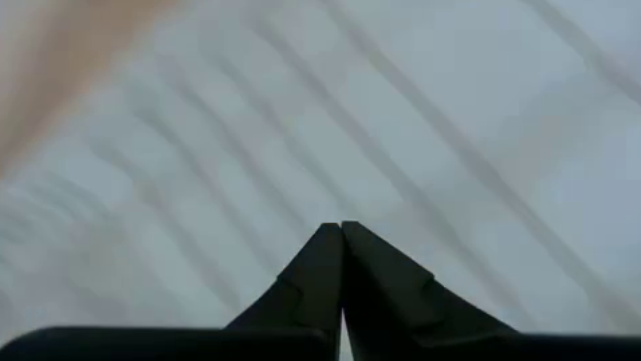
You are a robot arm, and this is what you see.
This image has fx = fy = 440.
The Euclidean distance from the spot at pixel (234, 301) to the towel at (457, 98) measures 121 mm.
The spot at pixel (634, 110) has a depth from the camera of 171 mm.
The estimated distance from the spot at pixel (592, 291) to the spot at pixel (506, 39) is 100 mm.
Looking through the camera, the towel at (457, 98) is about 177 mm away.
The z-distance from the camera to the spot at pixel (592, 291) is 163 mm.
In the real scene, the spot at pixel (86, 7) and the spot at pixel (331, 14) are separated by 119 mm, point to point.
The spot at pixel (380, 81) and the spot at pixel (634, 110) are 95 mm apart.
